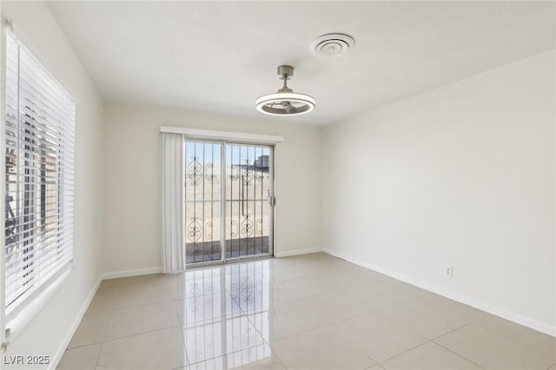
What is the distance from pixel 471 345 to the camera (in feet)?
7.35

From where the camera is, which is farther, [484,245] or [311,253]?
[311,253]

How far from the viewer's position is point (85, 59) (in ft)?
8.32

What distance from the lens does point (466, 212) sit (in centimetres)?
300

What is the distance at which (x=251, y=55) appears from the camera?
2449 millimetres

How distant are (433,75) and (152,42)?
276 cm

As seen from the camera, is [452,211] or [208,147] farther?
[208,147]

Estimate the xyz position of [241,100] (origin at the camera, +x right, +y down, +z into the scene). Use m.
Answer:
(-0.49, -1.16, 3.71)

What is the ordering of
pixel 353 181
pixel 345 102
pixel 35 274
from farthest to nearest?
1. pixel 353 181
2. pixel 345 102
3. pixel 35 274

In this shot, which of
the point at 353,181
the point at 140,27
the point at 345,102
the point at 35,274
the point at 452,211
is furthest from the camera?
the point at 353,181

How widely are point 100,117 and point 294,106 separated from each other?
2586 mm

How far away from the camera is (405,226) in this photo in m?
3.70

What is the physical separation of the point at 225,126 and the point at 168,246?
2.07 meters

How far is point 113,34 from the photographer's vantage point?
212 centimetres

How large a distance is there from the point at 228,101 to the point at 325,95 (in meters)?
1.32

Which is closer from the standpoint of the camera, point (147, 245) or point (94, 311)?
point (94, 311)

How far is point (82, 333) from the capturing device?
7.82ft

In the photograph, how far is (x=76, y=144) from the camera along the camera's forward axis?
2.43 meters

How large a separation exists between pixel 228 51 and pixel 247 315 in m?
2.52

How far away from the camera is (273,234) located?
197 inches

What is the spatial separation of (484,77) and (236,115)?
10.8 ft

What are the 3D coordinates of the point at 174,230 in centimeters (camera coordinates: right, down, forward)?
(-155, 68, 407)

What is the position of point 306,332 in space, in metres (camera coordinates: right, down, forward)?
(0.25, 1.32, 2.44)
